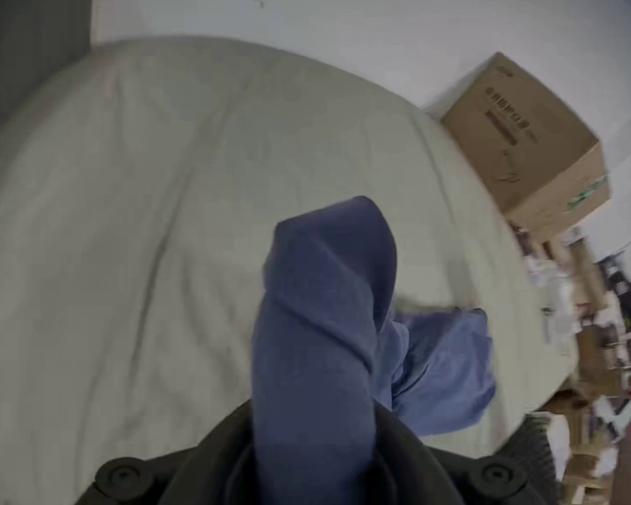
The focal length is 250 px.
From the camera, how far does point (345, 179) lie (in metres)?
0.391

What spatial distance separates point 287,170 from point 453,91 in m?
1.066

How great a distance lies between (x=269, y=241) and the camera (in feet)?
0.903

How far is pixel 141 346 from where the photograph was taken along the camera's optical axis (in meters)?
0.171

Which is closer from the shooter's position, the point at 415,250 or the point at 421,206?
the point at 415,250

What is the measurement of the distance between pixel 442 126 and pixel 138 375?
4.213 feet

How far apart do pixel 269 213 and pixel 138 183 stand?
0.171 metres

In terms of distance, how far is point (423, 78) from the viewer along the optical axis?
0.832 metres

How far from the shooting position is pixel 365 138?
50.3cm

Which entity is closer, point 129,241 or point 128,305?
point 128,305

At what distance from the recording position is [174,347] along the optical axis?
184 millimetres

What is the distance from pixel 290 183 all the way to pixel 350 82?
642 millimetres

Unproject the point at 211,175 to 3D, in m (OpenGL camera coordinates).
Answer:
(-0.131, 0.101, -0.290)

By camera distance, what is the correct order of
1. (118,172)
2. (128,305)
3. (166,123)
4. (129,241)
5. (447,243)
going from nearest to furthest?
1. (128,305)
2. (129,241)
3. (118,172)
4. (166,123)
5. (447,243)

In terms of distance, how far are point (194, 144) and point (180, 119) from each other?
77 mm

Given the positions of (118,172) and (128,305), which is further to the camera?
(118,172)

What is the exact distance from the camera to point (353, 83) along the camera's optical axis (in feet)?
2.375

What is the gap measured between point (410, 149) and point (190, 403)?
67.8 centimetres

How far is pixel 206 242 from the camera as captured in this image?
0.244m

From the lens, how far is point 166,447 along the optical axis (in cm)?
13.7

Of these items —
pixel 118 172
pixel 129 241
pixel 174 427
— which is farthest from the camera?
pixel 118 172

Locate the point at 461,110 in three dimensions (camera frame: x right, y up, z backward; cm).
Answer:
(67.1, 67.7, -89.8)

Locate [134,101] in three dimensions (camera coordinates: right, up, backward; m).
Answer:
(-0.317, 0.282, -0.310)
